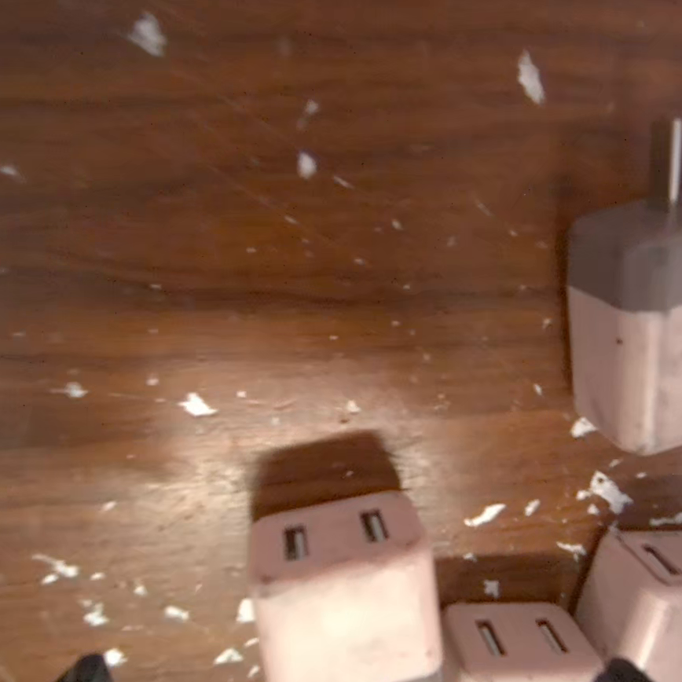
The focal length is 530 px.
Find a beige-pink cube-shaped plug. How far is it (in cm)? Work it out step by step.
Position in the image: (339, 562)
Opposite edges: (257, 630), (438, 600)
Span in pixels = sqrt((438 - 257)**2 + (630 - 600)**2) = 183 px
Real span ~ 4.0 cm
Depth = focal length * real span / span in pixels = 530 * 4.0 / 183 = 11.6 cm
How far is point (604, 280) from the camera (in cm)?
10.7
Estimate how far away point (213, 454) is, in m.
0.123
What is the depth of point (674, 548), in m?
0.154
